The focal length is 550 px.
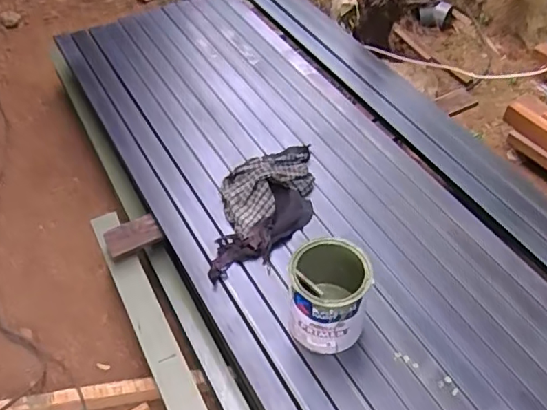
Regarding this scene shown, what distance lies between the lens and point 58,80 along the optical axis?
233.0 cm

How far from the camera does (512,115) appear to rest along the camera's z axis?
1.967 meters

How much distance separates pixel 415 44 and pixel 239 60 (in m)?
0.935

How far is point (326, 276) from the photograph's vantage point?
47.41 inches

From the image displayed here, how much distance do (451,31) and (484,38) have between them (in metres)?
0.163

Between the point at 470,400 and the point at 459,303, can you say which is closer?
the point at 470,400

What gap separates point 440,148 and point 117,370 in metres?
1.264

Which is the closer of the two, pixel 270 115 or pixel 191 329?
pixel 191 329

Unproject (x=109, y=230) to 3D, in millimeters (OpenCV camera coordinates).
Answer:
(-435, 68, 1463)

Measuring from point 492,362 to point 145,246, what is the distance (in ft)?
2.897

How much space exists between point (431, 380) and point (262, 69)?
1.219 metres

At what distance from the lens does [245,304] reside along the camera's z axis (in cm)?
127.0

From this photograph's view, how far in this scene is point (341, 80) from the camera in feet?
7.390

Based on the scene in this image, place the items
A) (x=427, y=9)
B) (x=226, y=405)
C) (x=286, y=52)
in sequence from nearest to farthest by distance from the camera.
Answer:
(x=226, y=405)
(x=286, y=52)
(x=427, y=9)

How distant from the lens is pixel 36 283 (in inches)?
66.77

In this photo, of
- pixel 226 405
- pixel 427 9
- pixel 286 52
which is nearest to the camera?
pixel 226 405

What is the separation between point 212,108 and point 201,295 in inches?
24.75

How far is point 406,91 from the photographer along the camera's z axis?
205.6cm

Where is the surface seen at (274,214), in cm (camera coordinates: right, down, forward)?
(0.2, 2.4, 141.0)

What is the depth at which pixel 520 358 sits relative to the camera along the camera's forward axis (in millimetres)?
1189

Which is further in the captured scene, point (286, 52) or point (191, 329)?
point (286, 52)

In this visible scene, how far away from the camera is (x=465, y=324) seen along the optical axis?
1241 mm

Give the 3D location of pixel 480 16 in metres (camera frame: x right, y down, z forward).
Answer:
(0.975, -0.886, 2.554)
